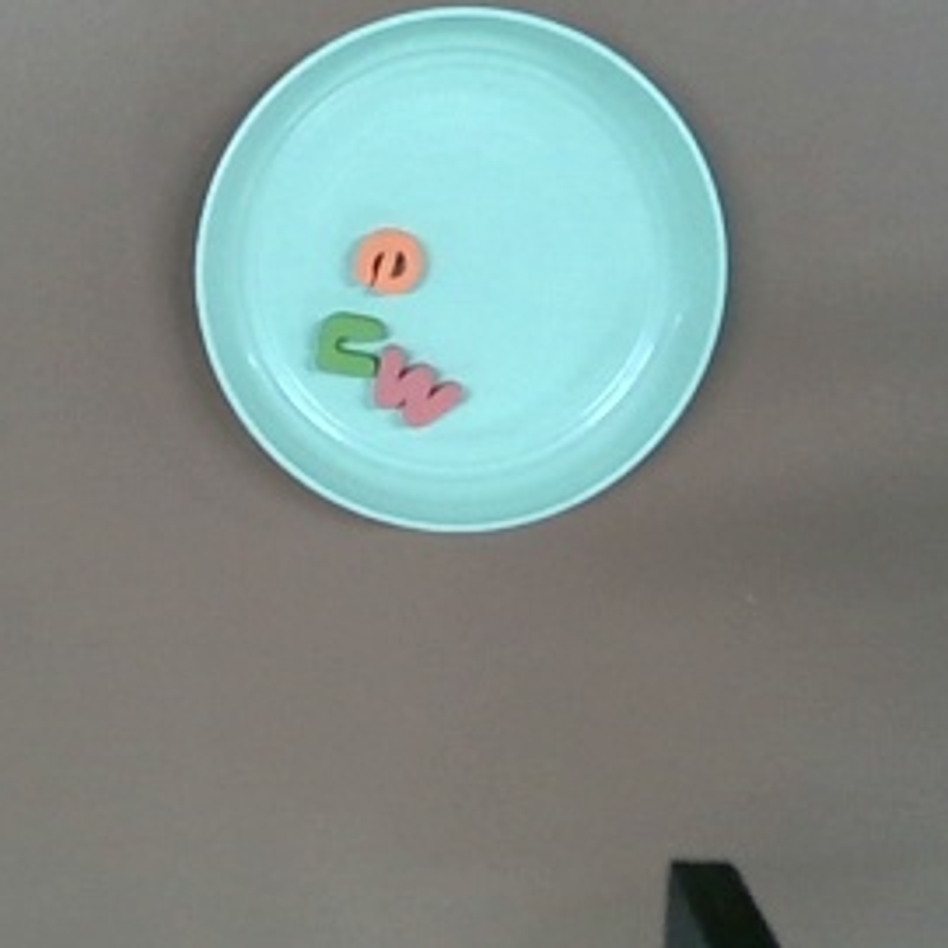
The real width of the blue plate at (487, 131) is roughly 19.8 cm.
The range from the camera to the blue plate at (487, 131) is 51.4 cm.
